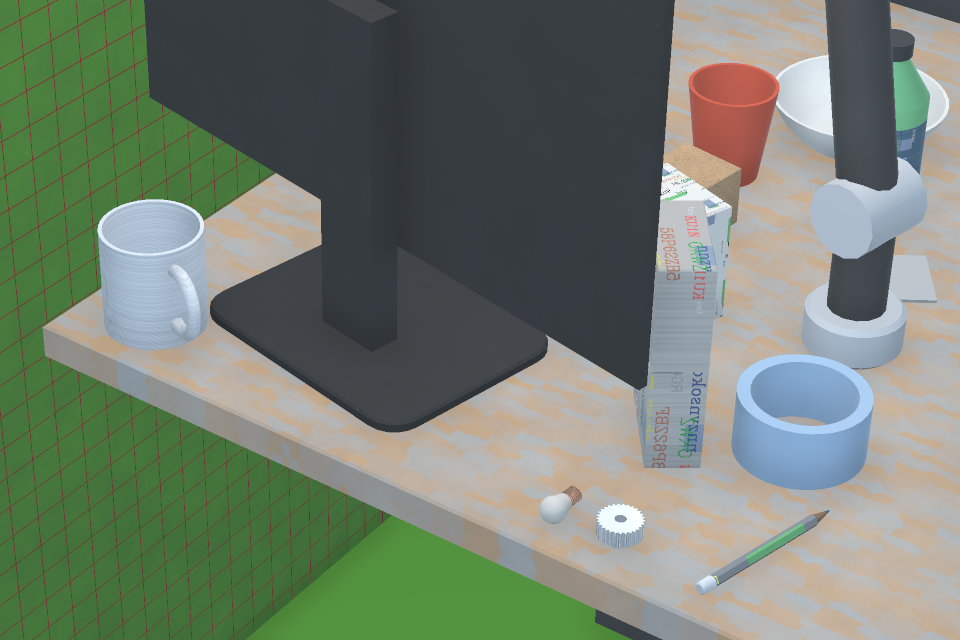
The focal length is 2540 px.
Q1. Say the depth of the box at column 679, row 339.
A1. About 1.71 meters

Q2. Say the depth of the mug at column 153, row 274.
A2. About 1.84 meters

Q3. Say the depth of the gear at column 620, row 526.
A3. About 1.70 meters

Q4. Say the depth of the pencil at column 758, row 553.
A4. About 1.68 meters

